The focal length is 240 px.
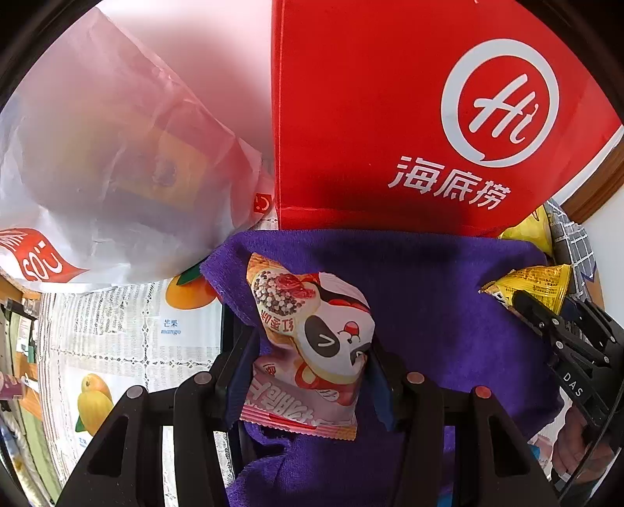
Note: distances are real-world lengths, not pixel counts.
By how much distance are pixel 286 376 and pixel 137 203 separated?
0.334 ft

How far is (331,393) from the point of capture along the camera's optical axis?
8.7 centimetres

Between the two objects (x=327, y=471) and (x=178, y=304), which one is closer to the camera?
(x=327, y=471)

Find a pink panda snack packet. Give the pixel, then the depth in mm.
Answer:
[308,343], 85 mm

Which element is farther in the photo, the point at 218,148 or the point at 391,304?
the point at 391,304

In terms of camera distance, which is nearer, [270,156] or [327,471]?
[327,471]

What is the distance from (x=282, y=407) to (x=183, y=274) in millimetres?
134

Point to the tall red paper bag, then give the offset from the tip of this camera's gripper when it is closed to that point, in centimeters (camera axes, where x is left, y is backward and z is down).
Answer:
(390, 117), offset (-3.7, 4.4, -10.3)

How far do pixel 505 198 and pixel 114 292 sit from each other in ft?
1.07

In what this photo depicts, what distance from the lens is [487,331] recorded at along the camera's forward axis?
0.18 m

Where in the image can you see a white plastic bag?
[101,164]

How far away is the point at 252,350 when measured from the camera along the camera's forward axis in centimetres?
9.5

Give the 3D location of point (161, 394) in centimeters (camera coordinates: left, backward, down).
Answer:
(5.2, -6.5, 4.3)

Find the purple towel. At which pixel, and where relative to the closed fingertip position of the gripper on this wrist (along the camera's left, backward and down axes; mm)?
(429, 296), offset (-103, -53, -13)

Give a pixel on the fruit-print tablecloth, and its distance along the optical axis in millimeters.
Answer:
(129, 343), 147 millimeters

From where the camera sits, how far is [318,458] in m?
0.13

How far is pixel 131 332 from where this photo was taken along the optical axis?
151 millimetres

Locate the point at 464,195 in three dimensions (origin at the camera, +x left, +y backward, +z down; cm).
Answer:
(-10.5, -13.1, -5.1)

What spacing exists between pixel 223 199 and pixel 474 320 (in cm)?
23.3

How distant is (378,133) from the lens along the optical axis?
9.5 cm

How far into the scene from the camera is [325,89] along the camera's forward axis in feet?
0.24

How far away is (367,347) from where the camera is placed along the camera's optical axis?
8.8cm
